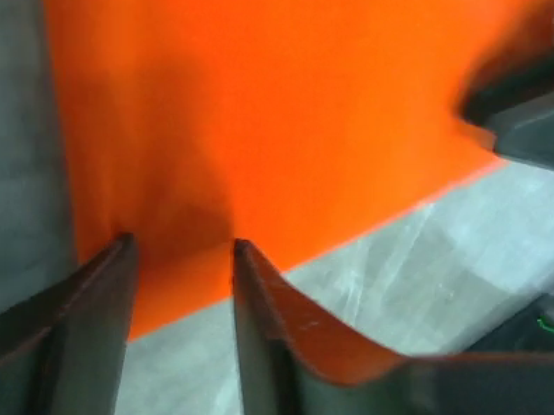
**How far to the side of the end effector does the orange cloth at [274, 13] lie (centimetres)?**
Roughly 2.5 cm to the right for the orange cloth at [274, 13].

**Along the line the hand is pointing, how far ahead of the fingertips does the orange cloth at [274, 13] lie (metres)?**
Approx. 0.045 m.

